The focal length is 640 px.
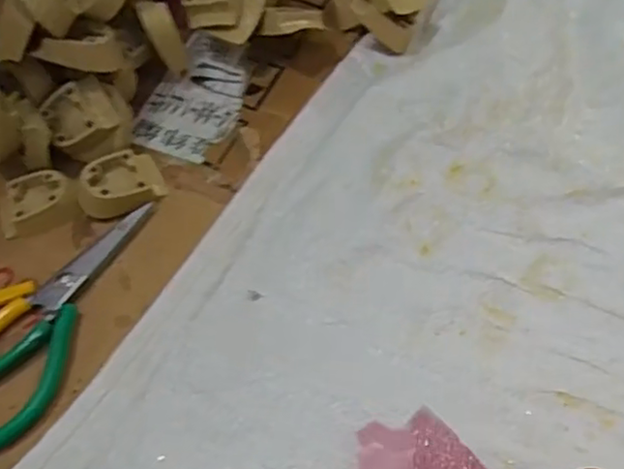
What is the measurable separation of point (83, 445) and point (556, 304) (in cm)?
29.6

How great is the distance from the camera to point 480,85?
18.57 inches

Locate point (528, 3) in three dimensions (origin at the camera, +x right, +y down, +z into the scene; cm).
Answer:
(17.0, -17.9, 50.8)

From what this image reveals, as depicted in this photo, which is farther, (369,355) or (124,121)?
(124,121)

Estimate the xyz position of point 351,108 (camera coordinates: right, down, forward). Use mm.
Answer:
(31, -92, 485)

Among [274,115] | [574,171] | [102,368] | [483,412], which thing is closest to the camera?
[483,412]

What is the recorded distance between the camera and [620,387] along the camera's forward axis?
35.7cm

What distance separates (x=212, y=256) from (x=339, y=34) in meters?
0.213

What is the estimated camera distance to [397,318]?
1.311 feet

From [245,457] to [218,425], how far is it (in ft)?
0.087

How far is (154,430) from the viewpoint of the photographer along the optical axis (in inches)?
14.65

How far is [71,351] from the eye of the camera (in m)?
0.401

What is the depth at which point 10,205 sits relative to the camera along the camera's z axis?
457mm

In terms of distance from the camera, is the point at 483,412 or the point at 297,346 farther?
the point at 297,346

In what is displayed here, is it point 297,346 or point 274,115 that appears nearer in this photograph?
point 297,346

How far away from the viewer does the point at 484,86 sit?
1.547ft

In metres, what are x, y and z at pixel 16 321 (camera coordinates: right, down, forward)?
(-0.185, 0.056, 0.418)

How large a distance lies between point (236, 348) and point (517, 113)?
10.20 inches

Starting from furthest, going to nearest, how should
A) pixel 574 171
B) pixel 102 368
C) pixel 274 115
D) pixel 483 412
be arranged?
pixel 274 115, pixel 574 171, pixel 102 368, pixel 483 412

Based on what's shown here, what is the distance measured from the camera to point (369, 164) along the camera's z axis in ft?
1.496

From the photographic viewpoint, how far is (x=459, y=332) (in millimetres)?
389

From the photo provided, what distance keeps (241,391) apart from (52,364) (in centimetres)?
11.4

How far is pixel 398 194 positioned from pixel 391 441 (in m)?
0.180
